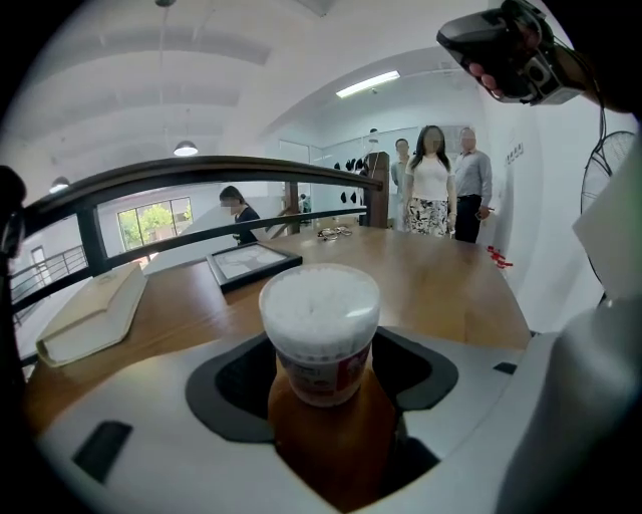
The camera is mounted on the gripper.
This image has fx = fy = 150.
The spot at pixel (267, 236) is how far from the camera?
A: 139.4 centimetres
B: 205.8 centimetres
B
distance from camera to the spot at pixel (450, 275)?
A: 10.5 centimetres
B: 22.2 centimetres
C: 4.9 centimetres
D: 46.9 centimetres
B
Distance of the spot at pixel (242, 157) relative to the spot at pixel (395, 297)?
A: 36.7 centimetres
B: 58.0 centimetres
C: 91.6 centimetres
B
Report the depth value at the spot at pixel (242, 126).
A: 151.7 centimetres
B: 711.6 centimetres
C: 254.0 centimetres
D: 425.1 centimetres
C
What distance is the spot at pixel (242, 157) from the camera at?
A: 19.4 centimetres
B: 41.8 centimetres
B
What distance separates the spot at pixel (333, 177) from the camera?
A: 44.9 centimetres
B: 74.7 centimetres
B
What's the distance between the spot at pixel (387, 237) and the spot at pixel (267, 236)?
A: 339.5 centimetres
B: 188.2 centimetres
C: 612.6 centimetres
B
